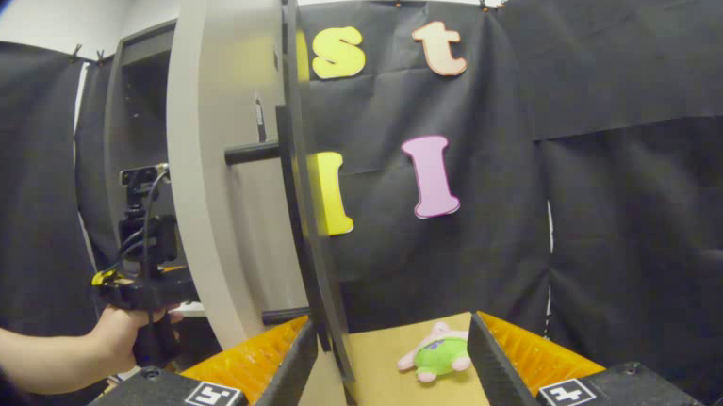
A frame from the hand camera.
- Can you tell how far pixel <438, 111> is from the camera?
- I'd estimate 81.5 cm.
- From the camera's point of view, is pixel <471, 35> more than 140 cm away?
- no
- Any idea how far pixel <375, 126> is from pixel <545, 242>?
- I'd say 69.5 cm.
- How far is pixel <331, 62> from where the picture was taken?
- 79.9 cm from the camera.
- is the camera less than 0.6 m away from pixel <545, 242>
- no
